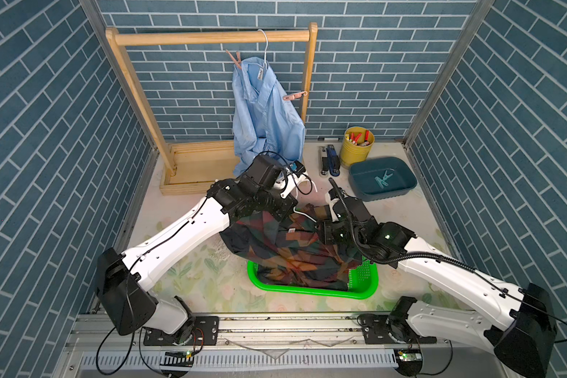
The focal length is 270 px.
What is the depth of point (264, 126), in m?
0.95
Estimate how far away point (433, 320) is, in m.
0.58
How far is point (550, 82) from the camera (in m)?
0.63
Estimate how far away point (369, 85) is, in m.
1.05
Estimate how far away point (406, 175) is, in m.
1.07
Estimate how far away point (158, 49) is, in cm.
93.9
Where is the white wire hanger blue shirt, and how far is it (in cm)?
(266, 65), 77.8 cm
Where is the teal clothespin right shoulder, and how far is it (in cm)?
(382, 182), 107.7 cm
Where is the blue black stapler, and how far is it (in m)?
(334, 160), 1.109 m
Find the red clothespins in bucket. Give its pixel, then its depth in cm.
(351, 137), 107.1 cm
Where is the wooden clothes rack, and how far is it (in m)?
(189, 167), 1.136 m
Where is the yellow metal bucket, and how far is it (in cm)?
(357, 142), 109.0 cm
